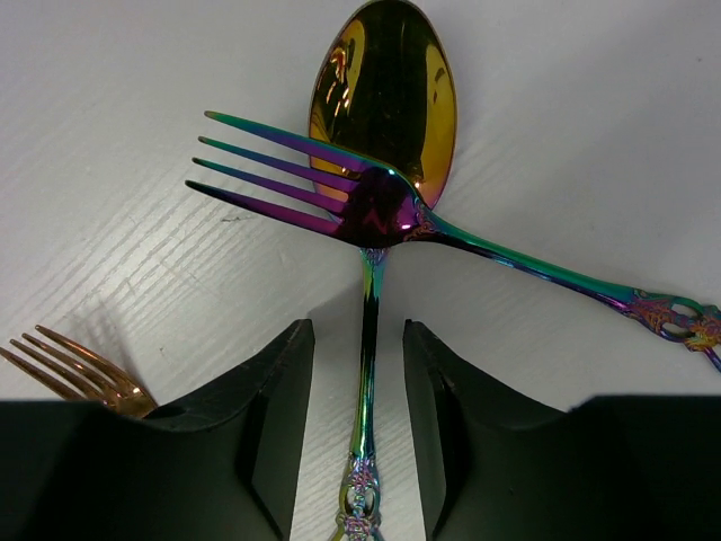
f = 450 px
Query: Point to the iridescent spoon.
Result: (389, 90)
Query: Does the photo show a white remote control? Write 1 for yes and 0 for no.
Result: 0
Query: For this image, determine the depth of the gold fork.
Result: 15.3 centimeters
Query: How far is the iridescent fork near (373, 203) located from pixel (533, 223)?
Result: 5.5 centimeters
